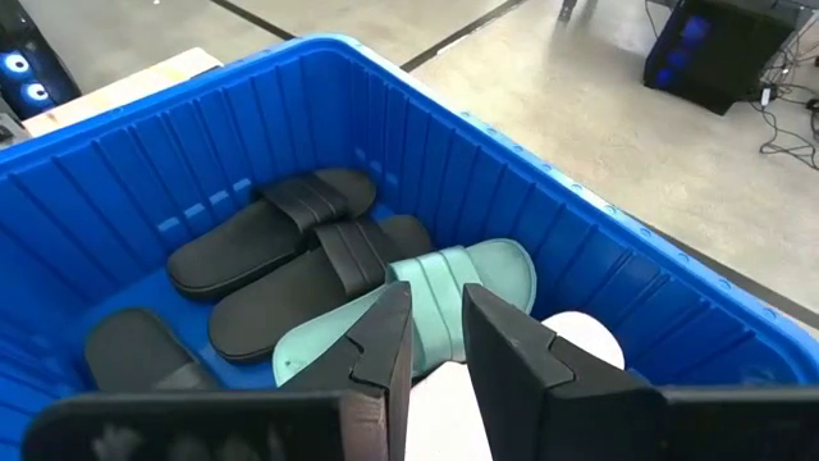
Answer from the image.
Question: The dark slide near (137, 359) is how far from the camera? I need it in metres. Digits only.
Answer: 0.399

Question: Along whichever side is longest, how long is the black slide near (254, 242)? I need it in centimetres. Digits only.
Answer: 26.2

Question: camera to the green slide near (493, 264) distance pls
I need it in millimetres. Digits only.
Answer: 399

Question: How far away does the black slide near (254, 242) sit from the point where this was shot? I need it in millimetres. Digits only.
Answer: 513

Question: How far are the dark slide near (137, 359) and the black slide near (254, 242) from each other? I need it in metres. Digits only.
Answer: 0.172

